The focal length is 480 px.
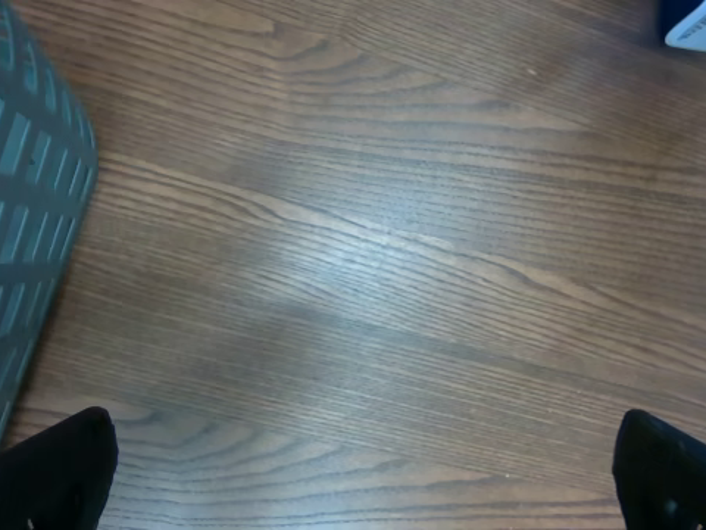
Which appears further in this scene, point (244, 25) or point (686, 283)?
point (686, 283)

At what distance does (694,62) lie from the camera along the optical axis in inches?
15.58

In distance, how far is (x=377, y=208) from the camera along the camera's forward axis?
1.153 feet

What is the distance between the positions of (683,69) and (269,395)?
426mm

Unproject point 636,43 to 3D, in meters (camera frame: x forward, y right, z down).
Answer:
(0.387, 0.233, -0.183)

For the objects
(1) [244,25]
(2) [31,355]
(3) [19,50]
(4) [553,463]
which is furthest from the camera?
(4) [553,463]

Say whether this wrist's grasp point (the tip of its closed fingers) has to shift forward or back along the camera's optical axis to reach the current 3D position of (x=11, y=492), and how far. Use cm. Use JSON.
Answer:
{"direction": "back", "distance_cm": 2.5}

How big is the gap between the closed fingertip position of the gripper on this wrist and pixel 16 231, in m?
0.198

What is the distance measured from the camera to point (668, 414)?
389 millimetres

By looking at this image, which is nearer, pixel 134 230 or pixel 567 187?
pixel 134 230

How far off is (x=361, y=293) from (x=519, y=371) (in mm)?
140

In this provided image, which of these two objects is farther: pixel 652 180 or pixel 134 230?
pixel 652 180

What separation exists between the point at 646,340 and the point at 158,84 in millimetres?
422

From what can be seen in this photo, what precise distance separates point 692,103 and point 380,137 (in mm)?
273

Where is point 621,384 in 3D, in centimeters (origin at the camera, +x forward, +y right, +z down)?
(38.2, 21.8, 9.7)

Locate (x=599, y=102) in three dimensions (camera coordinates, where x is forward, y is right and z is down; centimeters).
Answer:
(38.1, 19.9, -13.1)

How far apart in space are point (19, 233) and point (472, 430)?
12.43 inches

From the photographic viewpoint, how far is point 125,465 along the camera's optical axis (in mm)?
324

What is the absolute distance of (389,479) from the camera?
351mm

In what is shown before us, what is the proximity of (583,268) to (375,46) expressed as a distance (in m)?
0.236

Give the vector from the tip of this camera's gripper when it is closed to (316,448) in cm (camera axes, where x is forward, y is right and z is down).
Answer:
(24.8, -2.6, 9.8)

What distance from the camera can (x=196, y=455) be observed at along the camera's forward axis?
331 millimetres

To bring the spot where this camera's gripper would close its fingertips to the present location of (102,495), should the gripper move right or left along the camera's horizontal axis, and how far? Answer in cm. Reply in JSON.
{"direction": "left", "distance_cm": 4.9}

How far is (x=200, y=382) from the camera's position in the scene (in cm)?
33.2

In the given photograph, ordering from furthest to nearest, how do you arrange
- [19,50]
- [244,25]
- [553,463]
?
1. [553,463]
2. [244,25]
3. [19,50]

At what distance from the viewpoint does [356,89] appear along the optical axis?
0.350 meters

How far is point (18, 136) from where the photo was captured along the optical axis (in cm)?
19.1
